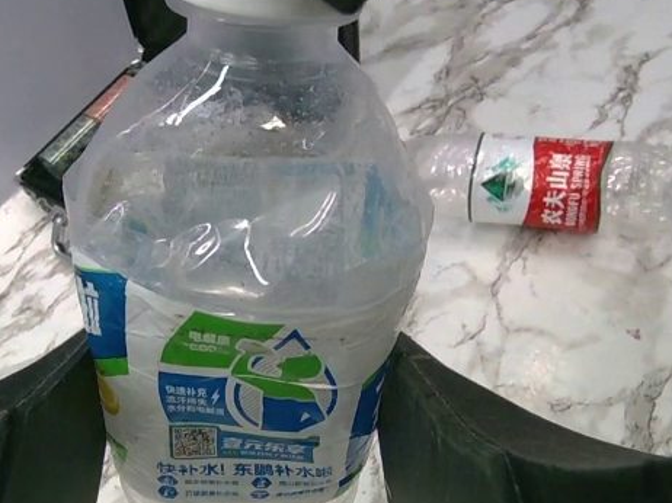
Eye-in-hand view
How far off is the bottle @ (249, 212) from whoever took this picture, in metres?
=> 0.096 m
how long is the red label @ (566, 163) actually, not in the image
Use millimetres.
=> 60 mm
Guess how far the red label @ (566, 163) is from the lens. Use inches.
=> 14.7 in
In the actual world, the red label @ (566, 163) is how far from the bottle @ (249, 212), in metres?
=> 0.347 m
